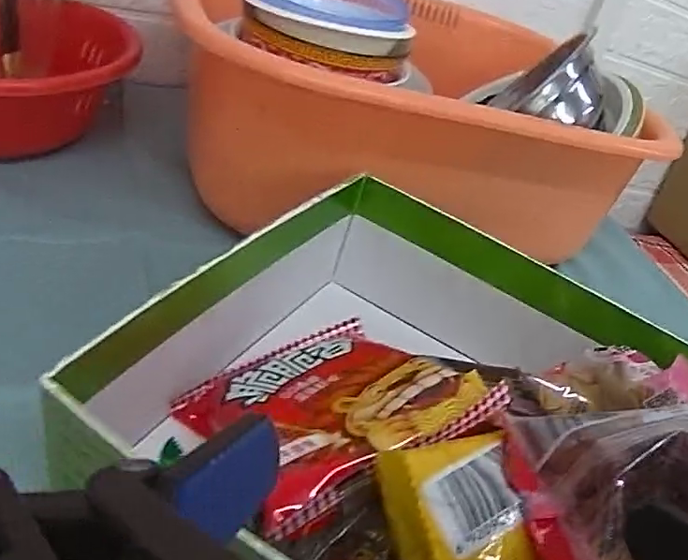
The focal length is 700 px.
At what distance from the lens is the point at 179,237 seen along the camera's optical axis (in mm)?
379

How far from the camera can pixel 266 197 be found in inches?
14.43

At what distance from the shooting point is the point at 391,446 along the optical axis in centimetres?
20.8

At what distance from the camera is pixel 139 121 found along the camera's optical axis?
47.4cm

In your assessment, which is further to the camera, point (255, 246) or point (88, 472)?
point (255, 246)

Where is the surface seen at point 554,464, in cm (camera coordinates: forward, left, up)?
(19.4, -6.1, -5.5)

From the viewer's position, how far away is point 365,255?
0.360 meters

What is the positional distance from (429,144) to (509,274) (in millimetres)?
76

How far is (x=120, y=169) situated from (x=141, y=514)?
36.3cm

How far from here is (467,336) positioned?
0.349 metres

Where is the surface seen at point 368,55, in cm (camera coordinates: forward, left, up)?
(38.5, -1.1, 12.7)

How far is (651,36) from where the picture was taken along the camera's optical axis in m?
0.643

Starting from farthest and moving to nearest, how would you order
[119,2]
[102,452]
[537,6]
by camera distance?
[537,6] > [119,2] > [102,452]

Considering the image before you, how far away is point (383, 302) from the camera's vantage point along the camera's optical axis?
0.366 meters

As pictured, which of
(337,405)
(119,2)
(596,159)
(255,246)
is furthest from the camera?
(119,2)

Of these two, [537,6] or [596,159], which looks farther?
[537,6]

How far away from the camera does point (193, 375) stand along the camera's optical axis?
277mm

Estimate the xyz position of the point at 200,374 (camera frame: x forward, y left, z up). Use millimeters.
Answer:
(282, 60, -38)

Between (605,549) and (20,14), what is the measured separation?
0.449 metres

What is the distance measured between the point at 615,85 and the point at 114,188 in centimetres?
33.3

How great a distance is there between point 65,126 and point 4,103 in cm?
5.1

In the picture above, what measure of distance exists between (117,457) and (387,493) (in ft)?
0.242

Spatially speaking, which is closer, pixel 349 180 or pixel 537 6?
pixel 349 180
